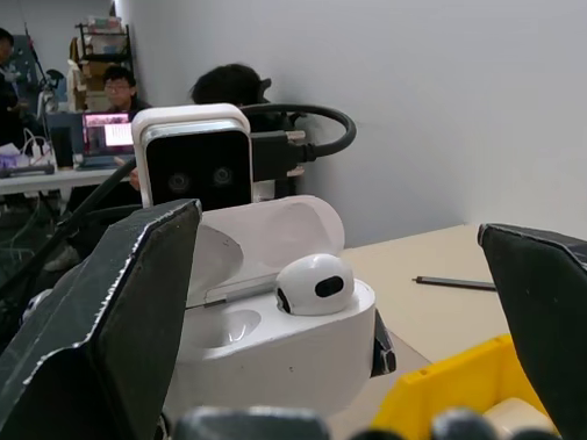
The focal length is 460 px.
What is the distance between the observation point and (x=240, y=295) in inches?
5.97

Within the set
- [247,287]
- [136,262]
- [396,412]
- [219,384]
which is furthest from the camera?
[396,412]

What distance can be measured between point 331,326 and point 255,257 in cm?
4.0

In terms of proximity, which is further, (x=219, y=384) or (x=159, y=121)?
(x=159, y=121)

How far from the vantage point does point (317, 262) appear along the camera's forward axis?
0.135 m

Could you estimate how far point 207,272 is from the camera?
0.151 meters

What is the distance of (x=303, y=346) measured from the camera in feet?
0.417

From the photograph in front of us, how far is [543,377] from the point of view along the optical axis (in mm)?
78

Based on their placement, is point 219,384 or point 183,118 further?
point 183,118

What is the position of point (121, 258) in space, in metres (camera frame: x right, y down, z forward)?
(-0.025, 0.006, 0.069)

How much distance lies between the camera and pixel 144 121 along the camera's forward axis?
0.175m

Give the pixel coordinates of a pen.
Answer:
(455, 283)

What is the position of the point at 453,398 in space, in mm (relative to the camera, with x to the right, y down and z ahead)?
(124, 138, 355)

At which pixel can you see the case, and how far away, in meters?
[281,331], 0.126 meters

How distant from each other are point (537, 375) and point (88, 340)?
0.072m

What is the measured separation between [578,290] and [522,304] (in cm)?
1.7

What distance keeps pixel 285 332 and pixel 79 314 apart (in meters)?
0.072

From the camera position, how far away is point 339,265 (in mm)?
135

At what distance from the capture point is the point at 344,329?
132 mm
